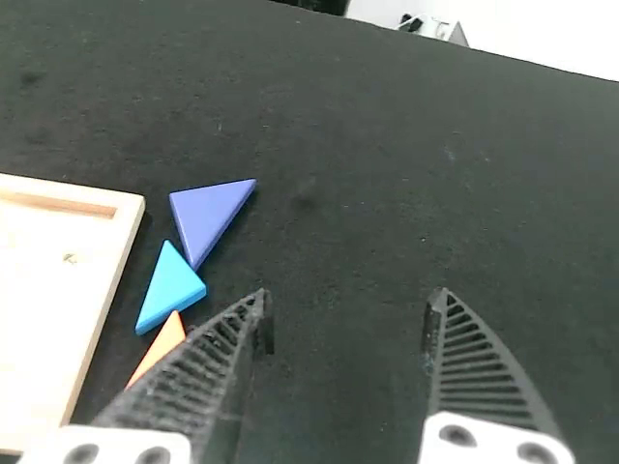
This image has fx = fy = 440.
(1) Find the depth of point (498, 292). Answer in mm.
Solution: 227
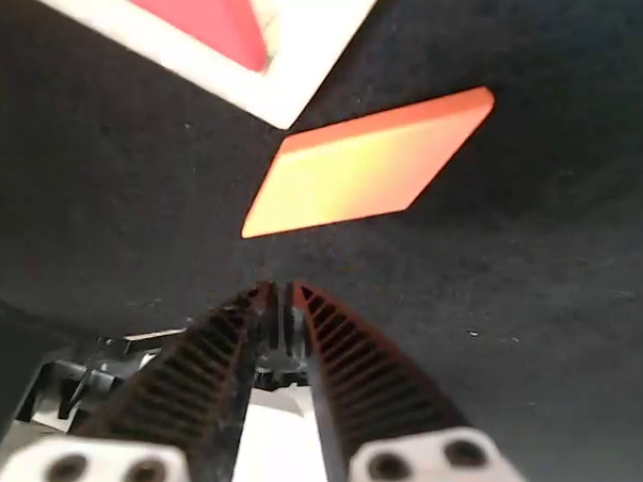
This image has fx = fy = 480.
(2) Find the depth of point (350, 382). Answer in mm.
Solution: 94
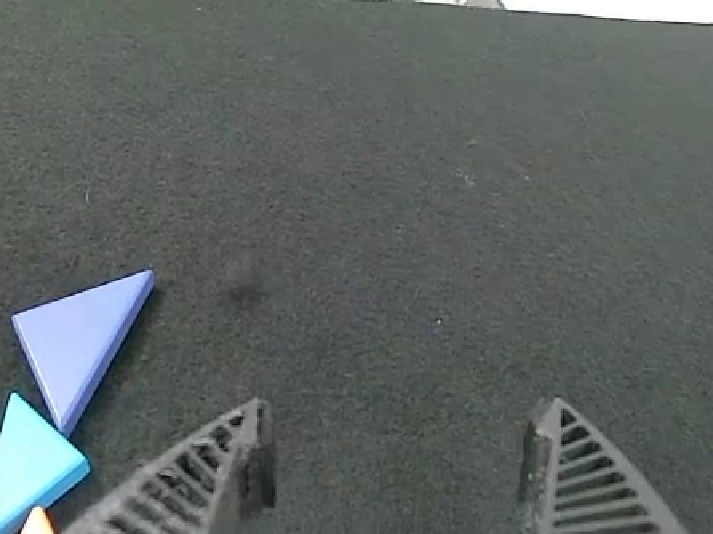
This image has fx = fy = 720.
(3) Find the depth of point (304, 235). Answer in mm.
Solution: 267
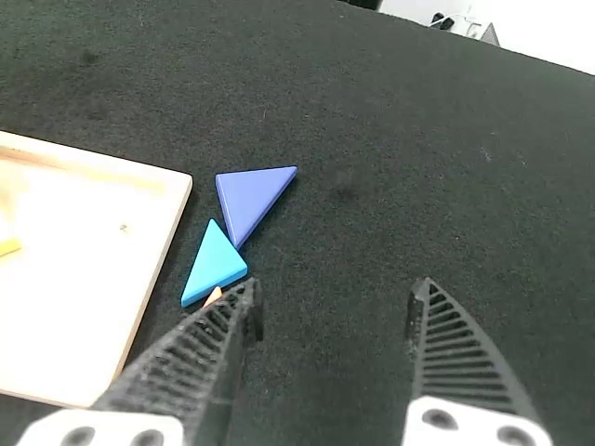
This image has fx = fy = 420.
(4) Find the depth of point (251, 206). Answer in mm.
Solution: 215
